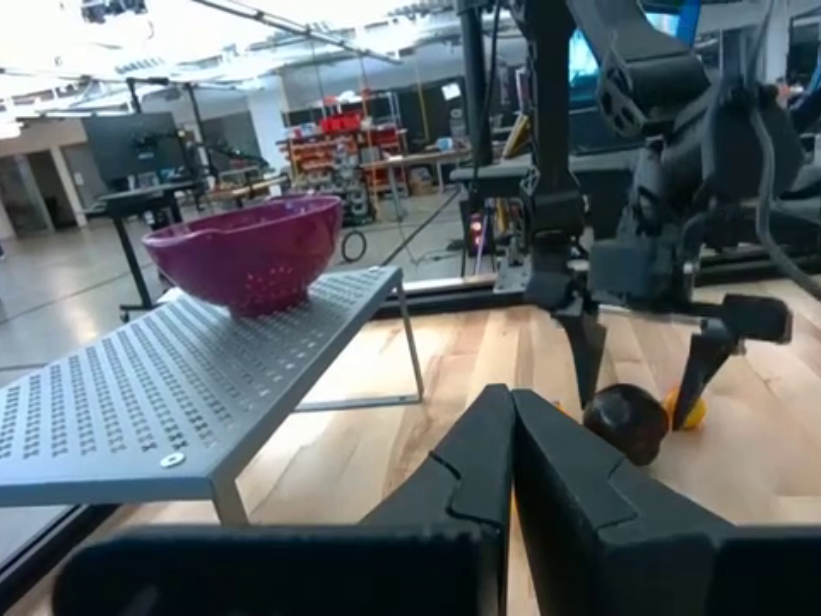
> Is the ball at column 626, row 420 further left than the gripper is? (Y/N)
N
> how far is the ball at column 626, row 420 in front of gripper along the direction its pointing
Around 222 mm
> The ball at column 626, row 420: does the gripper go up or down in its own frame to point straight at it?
Down
